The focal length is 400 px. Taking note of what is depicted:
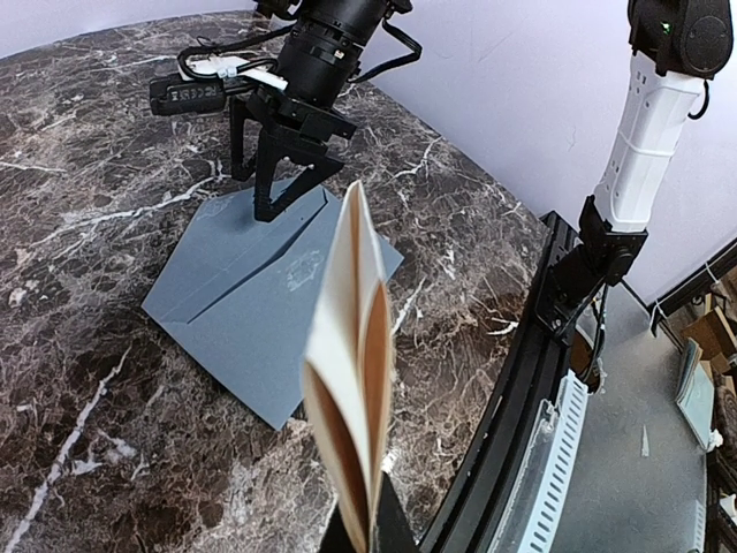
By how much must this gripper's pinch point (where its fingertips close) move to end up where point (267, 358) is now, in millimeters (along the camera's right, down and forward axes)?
(-65, 2, 172)

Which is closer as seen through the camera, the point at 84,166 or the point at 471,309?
the point at 84,166

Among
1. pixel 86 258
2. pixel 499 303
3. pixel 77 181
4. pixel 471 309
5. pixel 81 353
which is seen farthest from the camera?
pixel 499 303

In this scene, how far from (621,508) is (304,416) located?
1.227 ft

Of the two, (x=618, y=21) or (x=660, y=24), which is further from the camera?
(x=618, y=21)

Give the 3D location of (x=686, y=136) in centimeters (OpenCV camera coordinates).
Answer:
(53.0, -22.9, 45.6)

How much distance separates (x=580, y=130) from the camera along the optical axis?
0.555 m

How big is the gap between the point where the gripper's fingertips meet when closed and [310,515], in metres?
0.166

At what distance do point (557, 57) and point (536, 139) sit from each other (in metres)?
0.152

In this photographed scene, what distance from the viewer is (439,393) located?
321 millimetres

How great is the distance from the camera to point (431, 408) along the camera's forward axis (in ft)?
1.014

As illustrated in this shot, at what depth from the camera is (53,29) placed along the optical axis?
373 mm

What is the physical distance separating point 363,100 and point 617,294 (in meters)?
0.539

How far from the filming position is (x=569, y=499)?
30.5 centimetres

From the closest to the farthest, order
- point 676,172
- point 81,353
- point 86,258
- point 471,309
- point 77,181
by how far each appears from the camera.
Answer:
point 81,353 → point 86,258 → point 77,181 → point 471,309 → point 676,172

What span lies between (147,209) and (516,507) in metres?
0.403

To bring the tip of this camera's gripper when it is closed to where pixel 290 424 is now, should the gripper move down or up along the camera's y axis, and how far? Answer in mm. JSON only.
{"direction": "down", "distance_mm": 45}

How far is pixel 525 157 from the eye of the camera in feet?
2.080

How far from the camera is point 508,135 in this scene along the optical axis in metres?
0.630

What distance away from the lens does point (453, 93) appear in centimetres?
64.3

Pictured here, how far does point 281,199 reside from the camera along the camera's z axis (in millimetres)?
296

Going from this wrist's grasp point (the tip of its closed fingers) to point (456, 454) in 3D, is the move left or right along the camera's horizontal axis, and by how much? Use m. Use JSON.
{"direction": "right", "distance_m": 0.077}

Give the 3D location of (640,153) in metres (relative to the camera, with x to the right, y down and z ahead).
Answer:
(0.273, -0.120, 0.302)

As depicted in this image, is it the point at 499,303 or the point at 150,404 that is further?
the point at 499,303

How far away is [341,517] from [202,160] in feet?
1.192

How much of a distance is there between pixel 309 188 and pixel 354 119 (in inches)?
10.95

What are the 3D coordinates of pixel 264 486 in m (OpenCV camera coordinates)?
(-0.060, 0.132, 0.222)
